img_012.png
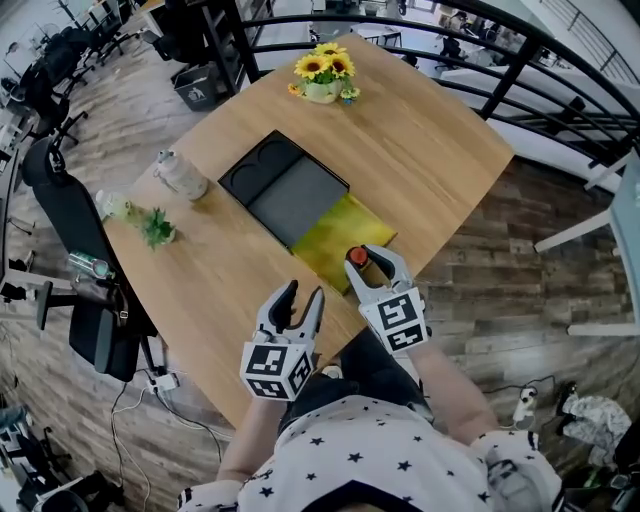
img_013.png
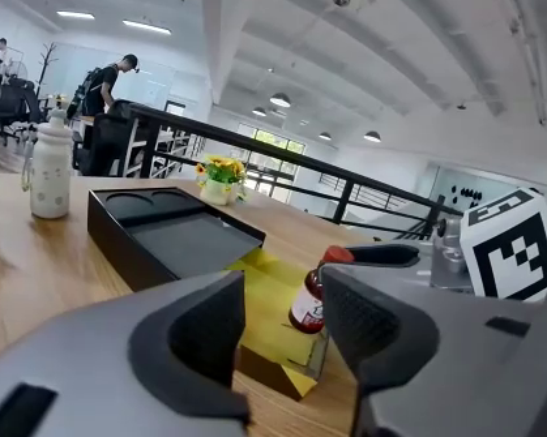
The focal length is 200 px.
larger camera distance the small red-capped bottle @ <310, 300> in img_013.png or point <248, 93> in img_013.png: Point <248, 93> in img_013.png.
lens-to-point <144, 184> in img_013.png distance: 0.58 metres.
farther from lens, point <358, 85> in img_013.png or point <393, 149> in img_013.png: Point <393, 149> in img_013.png.
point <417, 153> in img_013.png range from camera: 4.35 metres.
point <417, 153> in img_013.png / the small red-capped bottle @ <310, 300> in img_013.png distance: 5.89 metres.
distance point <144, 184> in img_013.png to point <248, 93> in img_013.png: 5.83 metres.
